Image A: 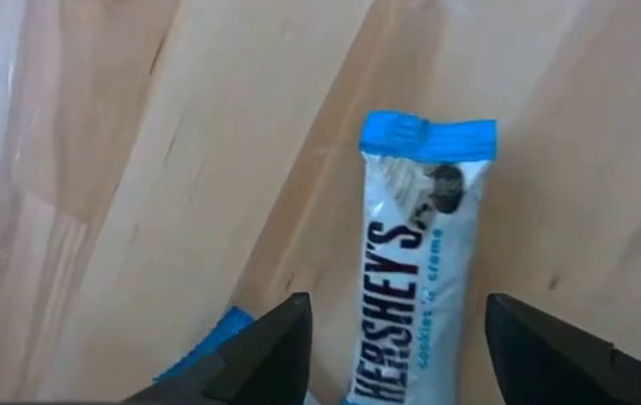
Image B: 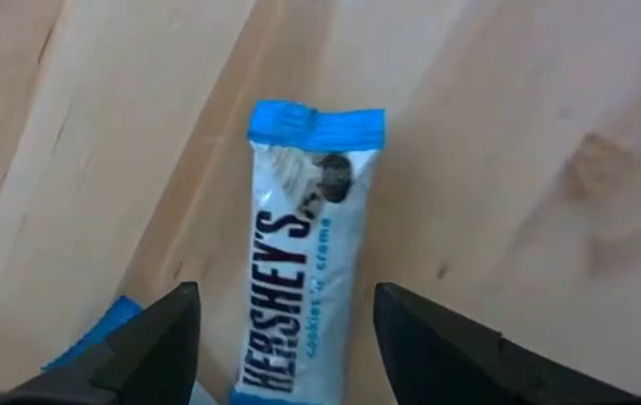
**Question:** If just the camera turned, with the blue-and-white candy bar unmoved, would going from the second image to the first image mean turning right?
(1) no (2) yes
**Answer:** 1

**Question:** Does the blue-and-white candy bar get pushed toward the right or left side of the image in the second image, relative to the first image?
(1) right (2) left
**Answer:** 2

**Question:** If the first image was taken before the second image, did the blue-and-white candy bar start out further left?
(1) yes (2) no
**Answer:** 2

